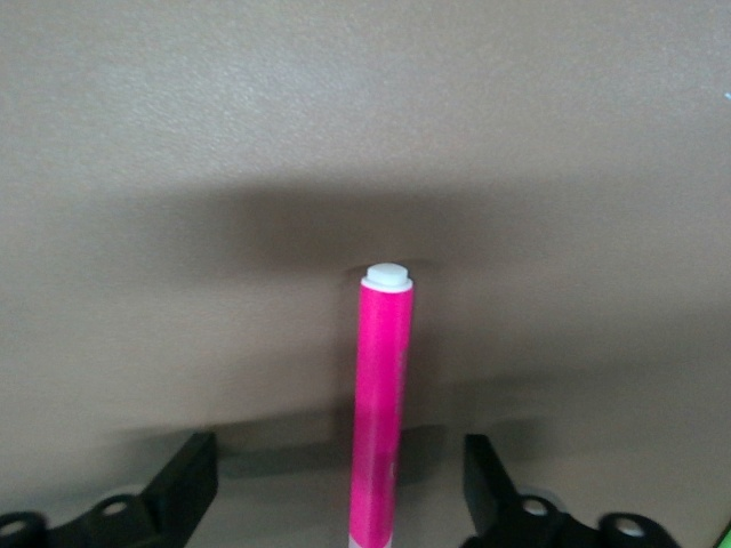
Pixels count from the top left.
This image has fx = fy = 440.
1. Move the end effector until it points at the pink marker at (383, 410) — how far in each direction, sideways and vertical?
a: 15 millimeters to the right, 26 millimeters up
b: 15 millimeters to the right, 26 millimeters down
a
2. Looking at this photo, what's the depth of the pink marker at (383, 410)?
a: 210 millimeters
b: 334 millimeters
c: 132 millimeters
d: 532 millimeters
c
